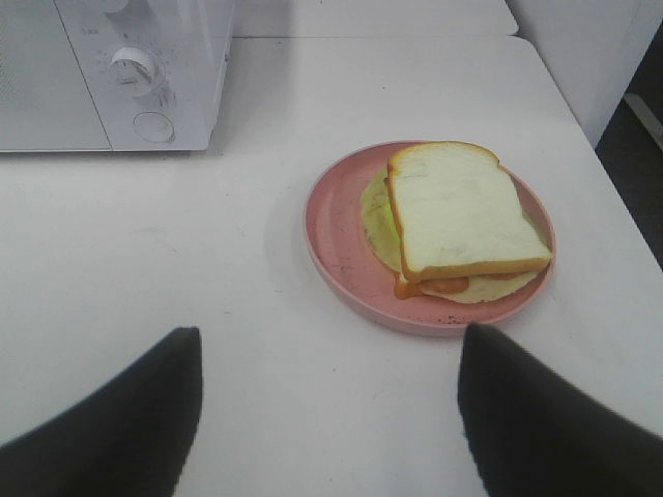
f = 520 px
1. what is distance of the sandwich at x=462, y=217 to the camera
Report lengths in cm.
41.1 centimeters
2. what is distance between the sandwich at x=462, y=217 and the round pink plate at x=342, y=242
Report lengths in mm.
107 millimeters
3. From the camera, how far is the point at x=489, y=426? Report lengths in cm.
10.4 centimeters
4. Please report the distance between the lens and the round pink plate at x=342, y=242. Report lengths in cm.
45.8 centimeters
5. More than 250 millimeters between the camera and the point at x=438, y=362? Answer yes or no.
yes
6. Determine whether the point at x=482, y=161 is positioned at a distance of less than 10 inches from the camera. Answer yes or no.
no
